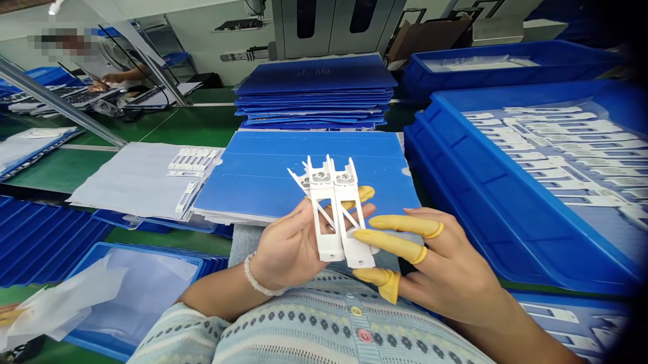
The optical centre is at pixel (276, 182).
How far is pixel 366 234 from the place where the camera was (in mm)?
145

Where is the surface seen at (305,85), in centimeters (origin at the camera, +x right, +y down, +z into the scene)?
(9.5, -41.9, 51.6)

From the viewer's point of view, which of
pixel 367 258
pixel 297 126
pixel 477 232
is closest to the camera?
pixel 367 258

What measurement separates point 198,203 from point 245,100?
0.488 m

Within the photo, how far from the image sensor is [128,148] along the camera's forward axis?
70.9 cm

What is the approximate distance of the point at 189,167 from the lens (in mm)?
585

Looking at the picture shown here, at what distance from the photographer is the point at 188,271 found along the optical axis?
2.291 ft

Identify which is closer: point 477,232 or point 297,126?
point 477,232

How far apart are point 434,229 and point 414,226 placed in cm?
1.1

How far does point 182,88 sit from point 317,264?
63.77 inches

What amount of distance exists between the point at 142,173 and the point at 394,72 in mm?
1540

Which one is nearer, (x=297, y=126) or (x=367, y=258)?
(x=367, y=258)

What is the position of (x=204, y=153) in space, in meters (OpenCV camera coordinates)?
(-0.279, -0.149, 0.614)

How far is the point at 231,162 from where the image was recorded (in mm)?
453

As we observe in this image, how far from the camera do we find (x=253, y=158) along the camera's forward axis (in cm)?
45.1

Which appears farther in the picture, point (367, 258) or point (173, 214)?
point (173, 214)

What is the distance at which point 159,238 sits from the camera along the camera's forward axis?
1.380 m

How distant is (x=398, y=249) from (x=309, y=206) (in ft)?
0.272

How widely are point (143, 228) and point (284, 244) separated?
51.99 inches

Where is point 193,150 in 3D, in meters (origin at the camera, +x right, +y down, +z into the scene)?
(-0.332, -0.170, 0.633)

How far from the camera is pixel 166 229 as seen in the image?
1264 millimetres

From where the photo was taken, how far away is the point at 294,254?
154 mm

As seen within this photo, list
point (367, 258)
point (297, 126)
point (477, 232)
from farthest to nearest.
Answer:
point (297, 126) > point (477, 232) > point (367, 258)
